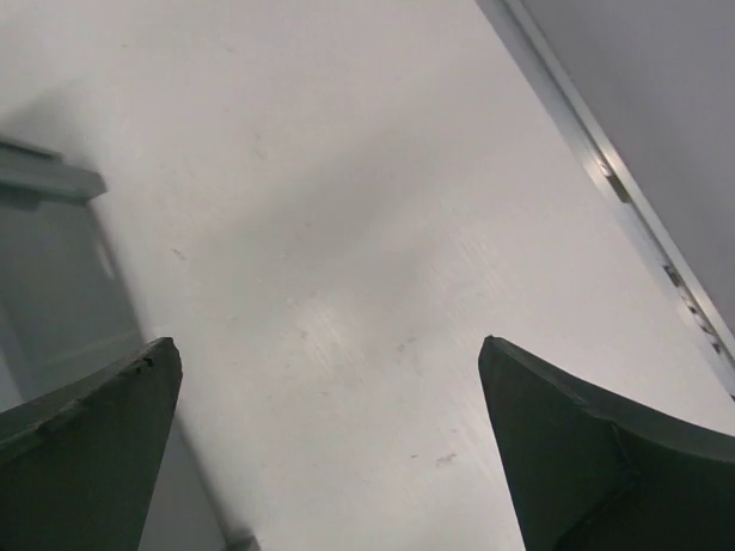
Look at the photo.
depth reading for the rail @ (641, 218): 38 cm
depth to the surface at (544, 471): 11 cm
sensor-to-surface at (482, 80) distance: 38 cm
